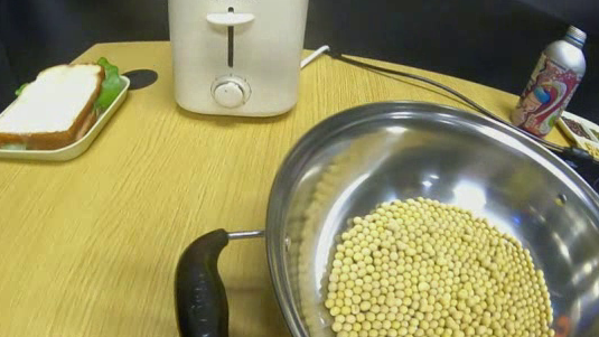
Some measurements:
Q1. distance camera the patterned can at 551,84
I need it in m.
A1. 0.36

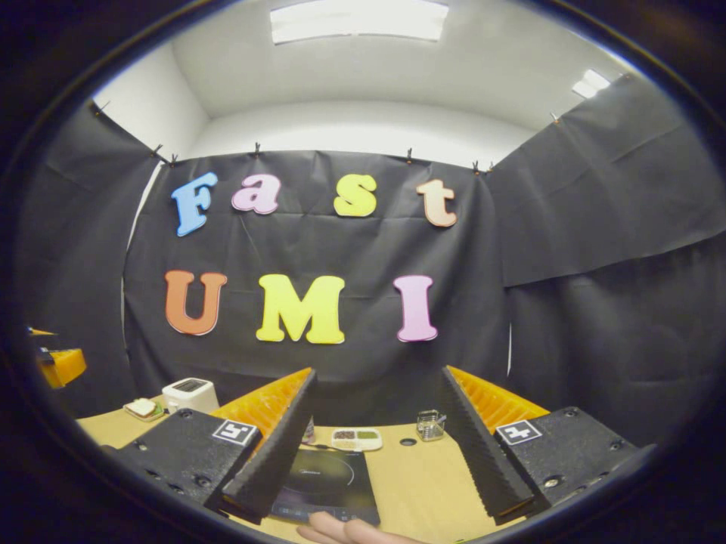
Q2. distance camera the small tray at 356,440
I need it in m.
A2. 0.60

